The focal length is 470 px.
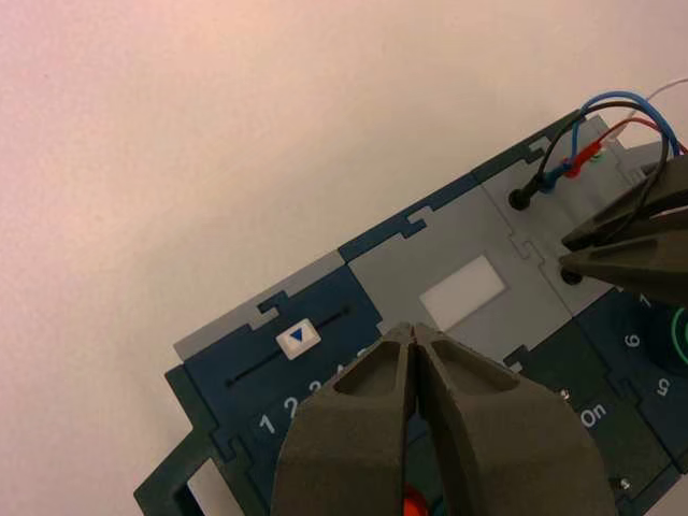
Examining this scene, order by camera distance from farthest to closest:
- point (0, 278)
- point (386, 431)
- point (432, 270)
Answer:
point (0, 278), point (432, 270), point (386, 431)

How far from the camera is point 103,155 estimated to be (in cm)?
35.5

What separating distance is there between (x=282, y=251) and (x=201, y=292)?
6.4cm

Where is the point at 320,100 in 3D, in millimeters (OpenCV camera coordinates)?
(-18, -129, 385)

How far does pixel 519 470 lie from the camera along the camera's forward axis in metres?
0.068

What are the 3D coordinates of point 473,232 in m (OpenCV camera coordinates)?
(0.078, -0.015, 0.275)

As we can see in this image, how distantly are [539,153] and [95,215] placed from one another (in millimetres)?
309

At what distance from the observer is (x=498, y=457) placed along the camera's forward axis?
0.227ft

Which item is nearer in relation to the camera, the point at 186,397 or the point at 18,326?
the point at 186,397

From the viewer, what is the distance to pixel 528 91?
1.346ft

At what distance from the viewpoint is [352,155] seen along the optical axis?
37.5cm

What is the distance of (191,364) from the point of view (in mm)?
240

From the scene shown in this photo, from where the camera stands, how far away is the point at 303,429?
0.076 m

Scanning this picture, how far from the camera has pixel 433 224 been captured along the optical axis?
274mm

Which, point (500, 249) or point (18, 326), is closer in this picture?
point (500, 249)

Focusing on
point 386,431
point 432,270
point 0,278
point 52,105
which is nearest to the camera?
point 386,431

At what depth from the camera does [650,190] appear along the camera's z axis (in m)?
0.199

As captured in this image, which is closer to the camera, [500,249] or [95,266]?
[500,249]

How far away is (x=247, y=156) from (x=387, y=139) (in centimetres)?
11.2

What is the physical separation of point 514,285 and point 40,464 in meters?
0.311

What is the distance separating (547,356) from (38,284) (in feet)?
1.088

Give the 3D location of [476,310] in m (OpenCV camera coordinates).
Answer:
(0.077, 0.030, 0.264)

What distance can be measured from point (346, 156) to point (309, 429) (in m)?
0.318
